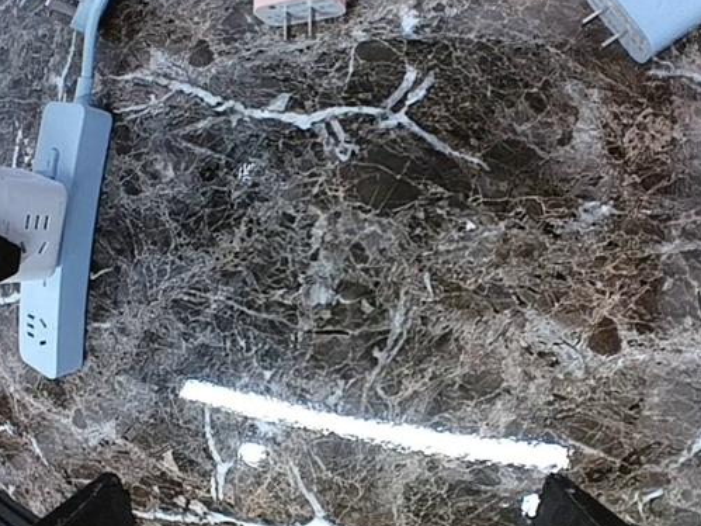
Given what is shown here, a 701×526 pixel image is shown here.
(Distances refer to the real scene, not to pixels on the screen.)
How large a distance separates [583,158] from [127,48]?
26.2 centimetres

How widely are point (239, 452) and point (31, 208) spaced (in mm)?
175

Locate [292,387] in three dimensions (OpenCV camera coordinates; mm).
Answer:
(-29, 63, 238)

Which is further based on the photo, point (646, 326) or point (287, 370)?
point (287, 370)

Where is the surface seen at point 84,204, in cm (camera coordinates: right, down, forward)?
(-15.9, -3.5, 25.7)

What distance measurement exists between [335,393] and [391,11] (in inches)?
7.33

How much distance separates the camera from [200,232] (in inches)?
9.73

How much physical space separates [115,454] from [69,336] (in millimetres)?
88

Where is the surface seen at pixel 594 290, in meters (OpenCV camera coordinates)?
(0.106, 0.012, 0.191)

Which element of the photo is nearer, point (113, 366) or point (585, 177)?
point (585, 177)

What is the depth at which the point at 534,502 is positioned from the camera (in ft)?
0.671

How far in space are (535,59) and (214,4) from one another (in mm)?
173

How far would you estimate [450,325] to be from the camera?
0.694 feet

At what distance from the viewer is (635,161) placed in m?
0.181

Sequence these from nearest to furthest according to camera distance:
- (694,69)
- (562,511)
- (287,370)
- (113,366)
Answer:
(562,511) → (694,69) → (287,370) → (113,366)

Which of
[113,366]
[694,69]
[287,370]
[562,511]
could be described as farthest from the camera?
[113,366]

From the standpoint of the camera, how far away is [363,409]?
22.8 centimetres

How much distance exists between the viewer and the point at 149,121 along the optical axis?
25.3 cm

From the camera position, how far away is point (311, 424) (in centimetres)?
23.7

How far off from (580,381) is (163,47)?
28.2 cm

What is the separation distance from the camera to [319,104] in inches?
8.72

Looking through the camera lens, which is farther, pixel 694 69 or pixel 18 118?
pixel 18 118

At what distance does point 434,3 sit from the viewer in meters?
0.200
